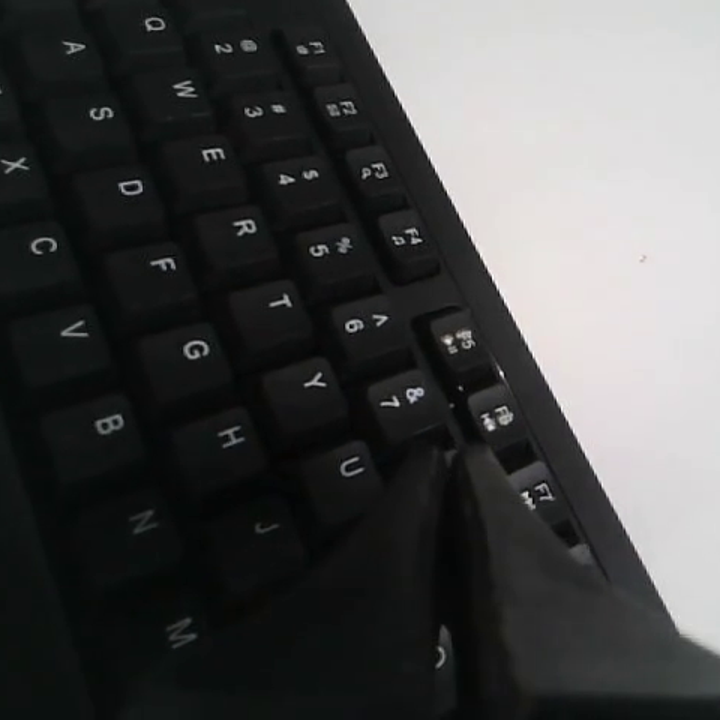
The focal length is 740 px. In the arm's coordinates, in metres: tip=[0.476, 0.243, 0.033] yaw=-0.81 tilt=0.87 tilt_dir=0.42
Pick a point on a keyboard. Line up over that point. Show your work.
Keyboard: at (227, 291)
Where the gripper would land: (393, 558)
Error right in the picture: about -0.037 m
Error up in the picture: about 0.051 m
Picture right, in the arm's axes = (cos(yaw), sin(yaw)) = (cos(-0.81), sin(-0.81)) = (0.689, -0.724)
Picture up, in the arm's axes = (-sin(yaw), cos(yaw)) = (0.724, 0.689)
Move = error right * picture right + error up * picture up = -0.037 * (0.689, -0.724) + 0.051 * (0.724, 0.689) = (0.011, 0.062) m
Target = tip + move = (0.476, 0.243) + (0.011, 0.062) = (0.487, 0.305) m
Length of the move = sqrt(0.011^2 + 0.062^2) = 0.063 m
Lined up already (within 0.02 m)? 0.063 >= 0.02, so no
